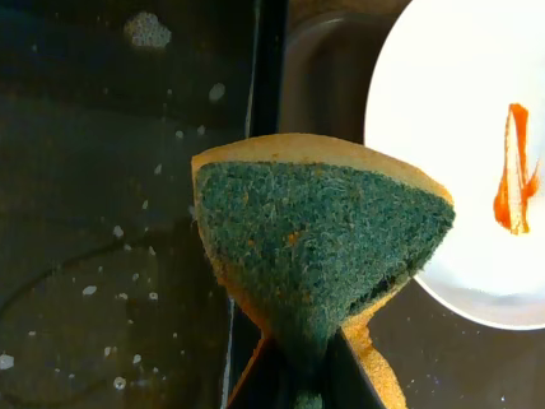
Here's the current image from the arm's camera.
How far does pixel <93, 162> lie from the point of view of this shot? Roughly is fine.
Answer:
19cm.
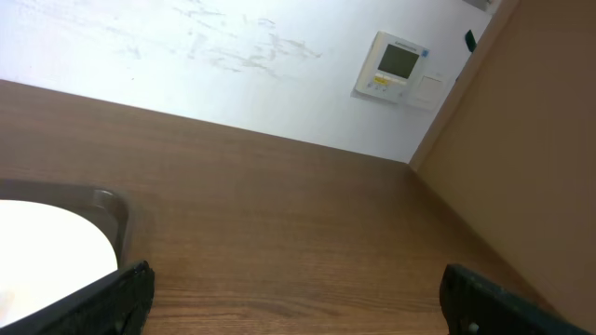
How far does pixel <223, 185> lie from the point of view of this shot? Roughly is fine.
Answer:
44cm.
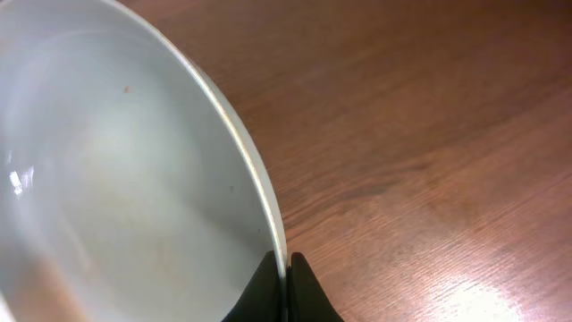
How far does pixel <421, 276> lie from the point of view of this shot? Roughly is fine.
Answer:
26cm.
